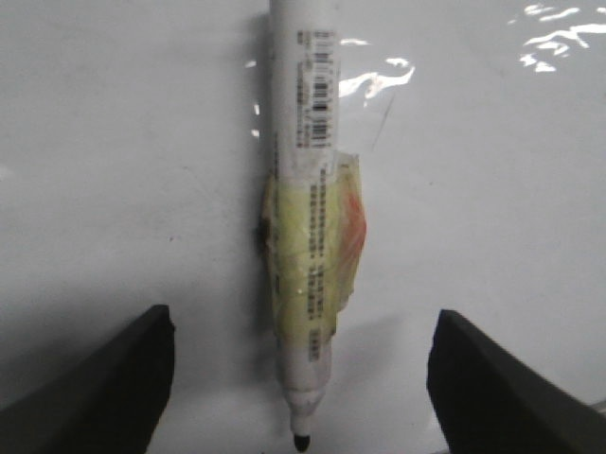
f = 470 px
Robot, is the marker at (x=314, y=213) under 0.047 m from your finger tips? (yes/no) yes
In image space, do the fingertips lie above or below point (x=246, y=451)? above
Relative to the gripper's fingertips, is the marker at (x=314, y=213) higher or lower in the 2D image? higher
